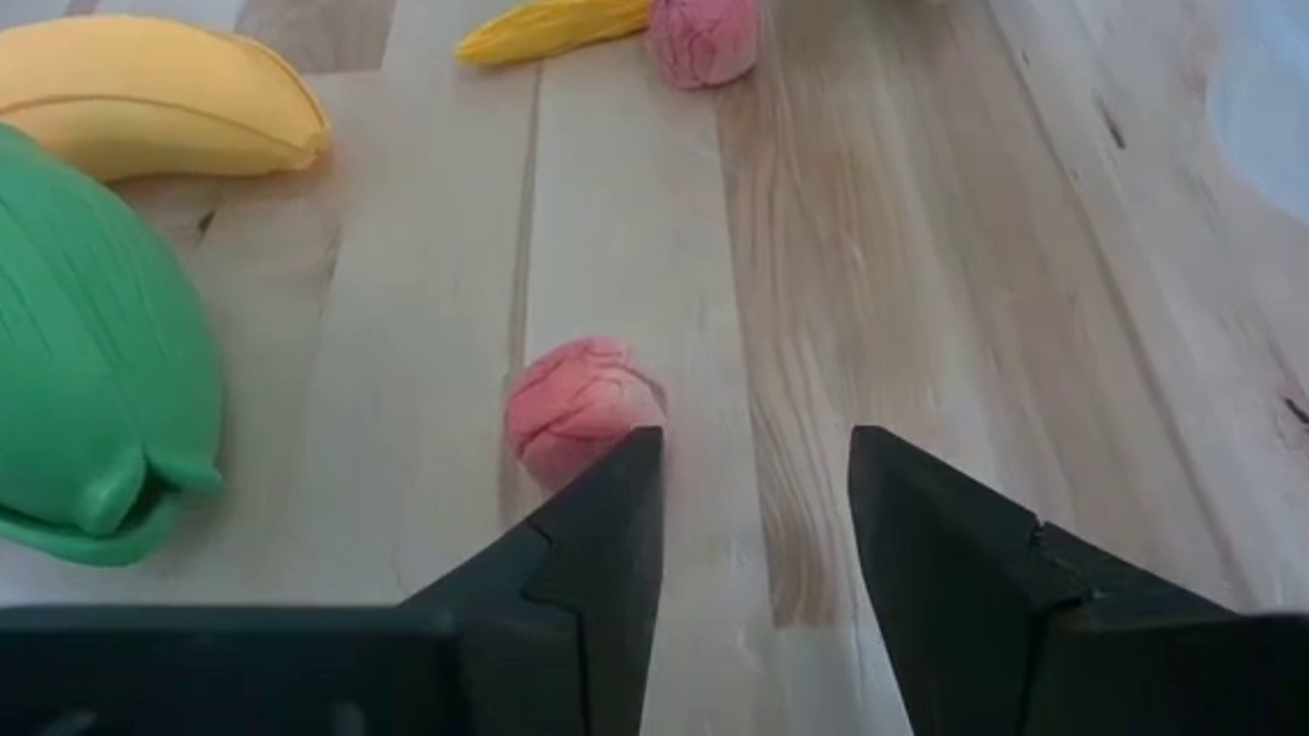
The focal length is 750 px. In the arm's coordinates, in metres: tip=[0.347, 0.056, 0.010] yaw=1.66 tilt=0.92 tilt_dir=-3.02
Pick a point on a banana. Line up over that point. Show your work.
Banana: at (146, 95)
Where the gripper would land: (754, 515)
Gap right in the picture ≈ -0.127 m
Gap up in the picture ≈ 0.082 m
Picture right, in the arm's axes = (cos(yaw), sin(yaw)) = (cos(1.66), sin(1.66)) = (-0.089, 0.996)
Picture up, in the arm's axes = (-sin(yaw), cos(yaw)) = (-0.996, -0.089)
Move = gap right × picture right + gap up × picture up = -0.127 × (-0.089, 0.996) + 0.082 × (-0.996, -0.089) = (-0.070, -0.134) m
Goal = tip + move = (0.347, 0.056) + (-0.070, -0.134) = (0.277, -0.078) m
Distance to move = √((-0.070)² + (-0.134)²) = 0.151 m
Already lined up (within 0.02 m)? 0.151 ≥ 0.02, so no
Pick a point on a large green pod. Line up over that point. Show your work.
Large green pod: at (83, 366)
Where the gripper would land: (754, 515)
Gap right in the picture ≈ -0.104 m
Gap up in the picture ≈ 0.012 m
Picture right, in the arm's axes = (cos(yaw), sin(yaw)) = (cos(1.66), sin(1.66)) = (-0.089, 0.996)
Picture up, in the arm's axes = (-sin(yaw), cos(yaw)) = (-0.996, -0.089)
Move = gap right × picture right + gap up × picture up = -0.104 × (-0.089, 0.996) + 0.012 × (-0.996, -0.089) = (-0.003, -0.105) m
Goal = tip + move = (0.347, 0.056) + (-0.003, -0.105) = (0.344, -0.049) m
Distance to move = √((-0.003)² + (-0.105)²) = 0.105 m
Already lined up (within 0.02 m)? 0.105 ≥ 0.02, so no
